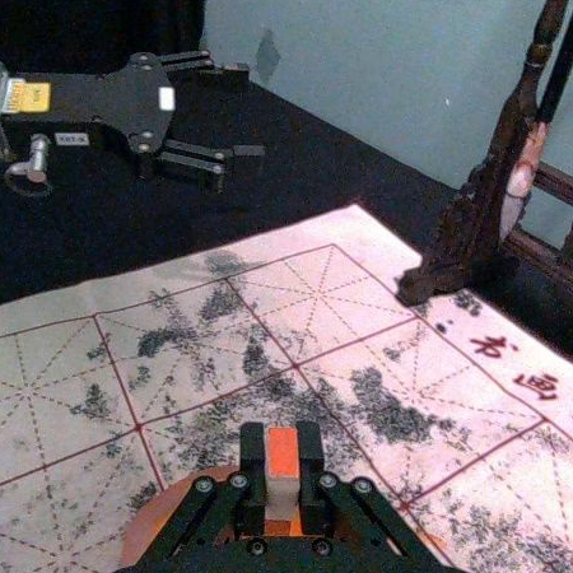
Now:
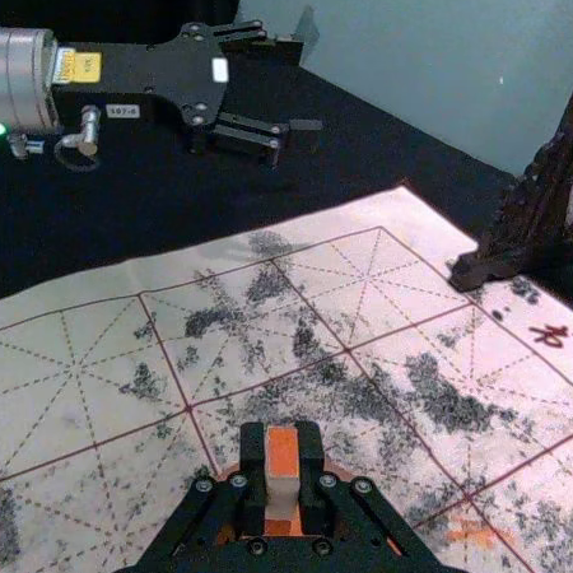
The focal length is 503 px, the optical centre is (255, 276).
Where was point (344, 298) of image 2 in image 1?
[294, 315]
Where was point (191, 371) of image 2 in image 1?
[142, 390]
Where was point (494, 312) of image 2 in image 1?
[438, 325]
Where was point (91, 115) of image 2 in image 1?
[39, 143]
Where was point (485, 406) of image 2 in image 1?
[425, 417]
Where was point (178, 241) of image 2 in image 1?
[135, 262]
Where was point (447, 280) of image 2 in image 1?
[394, 295]
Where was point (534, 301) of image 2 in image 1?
[476, 313]
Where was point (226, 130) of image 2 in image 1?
[171, 157]
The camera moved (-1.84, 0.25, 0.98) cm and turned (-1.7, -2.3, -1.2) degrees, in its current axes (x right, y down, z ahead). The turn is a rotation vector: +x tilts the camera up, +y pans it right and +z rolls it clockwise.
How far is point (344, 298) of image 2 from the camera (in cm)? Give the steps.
In image 1: (294, 315)
Lens distortion: small
With the camera's turn undone = (294, 315) rotated by (1.7, 2.3, 1.2) degrees = (314, 301)
Disparity in x = 314 - 344 = -30 px
Pixels from centre = 314 - 255 = 59 px
Depth = (focal length · move right - pixels from centre · move ahead) / disparity = (503 · (-1.84) - 59 · 0.98) / (-30) = (-925.52 - 57.82) / (-30) = -983.34 / (-30) = 32.8 cm
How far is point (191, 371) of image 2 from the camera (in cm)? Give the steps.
In image 1: (142, 390)
Lens distortion: small
With the camera's turn undone = (142, 390) rotated by (1.7, 2.3, 1.2) degrees = (161, 371)
Disparity in x = 161 - 191 = -30 px
Pixels from centre = 161 - 255 = -94 px
Depth = (focal length · move right - pixels from centre · move ahead) / disparity = (503 · (-1.84) - (-94) · 0.98) / (-30) = (-925.52 - (-92.12)) / (-30) = -833.4 / (-30) = 27.8 cm
